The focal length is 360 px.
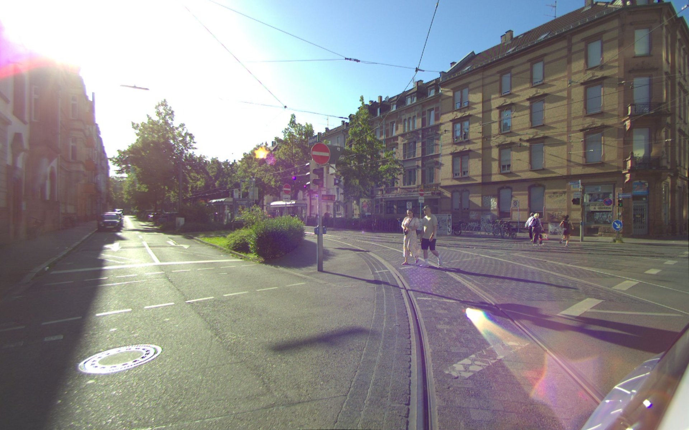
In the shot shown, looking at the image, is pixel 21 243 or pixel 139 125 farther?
pixel 139 125

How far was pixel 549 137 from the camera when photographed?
31.4 m

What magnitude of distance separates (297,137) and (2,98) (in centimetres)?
3369

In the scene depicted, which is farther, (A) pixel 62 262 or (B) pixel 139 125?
(B) pixel 139 125

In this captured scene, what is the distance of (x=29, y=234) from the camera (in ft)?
62.9

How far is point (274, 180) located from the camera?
50107 millimetres

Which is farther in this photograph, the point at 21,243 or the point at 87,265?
the point at 21,243

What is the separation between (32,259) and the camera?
10.5m

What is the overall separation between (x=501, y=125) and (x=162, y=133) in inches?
1648

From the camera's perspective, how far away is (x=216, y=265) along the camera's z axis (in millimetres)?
9857

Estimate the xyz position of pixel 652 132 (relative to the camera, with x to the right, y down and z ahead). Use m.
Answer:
(23.13, -5.61, 26.36)

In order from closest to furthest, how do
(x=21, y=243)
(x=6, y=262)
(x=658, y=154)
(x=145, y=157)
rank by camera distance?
(x=6, y=262), (x=21, y=243), (x=658, y=154), (x=145, y=157)

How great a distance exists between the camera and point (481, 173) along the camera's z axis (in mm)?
37325

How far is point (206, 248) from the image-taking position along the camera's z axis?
15.2 metres

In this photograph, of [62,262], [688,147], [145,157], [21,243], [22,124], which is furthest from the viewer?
[145,157]

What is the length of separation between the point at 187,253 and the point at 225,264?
384 centimetres

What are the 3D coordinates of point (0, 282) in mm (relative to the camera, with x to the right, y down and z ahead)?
(-7118, 1445, 7482)

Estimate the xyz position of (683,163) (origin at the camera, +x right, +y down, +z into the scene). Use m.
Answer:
(26.83, -3.60, 27.84)

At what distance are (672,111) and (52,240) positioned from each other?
38.9 m

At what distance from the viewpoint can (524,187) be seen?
110 feet

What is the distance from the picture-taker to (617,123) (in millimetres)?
27042

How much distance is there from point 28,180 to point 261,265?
1850 centimetres

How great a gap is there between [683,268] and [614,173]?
21.4 meters
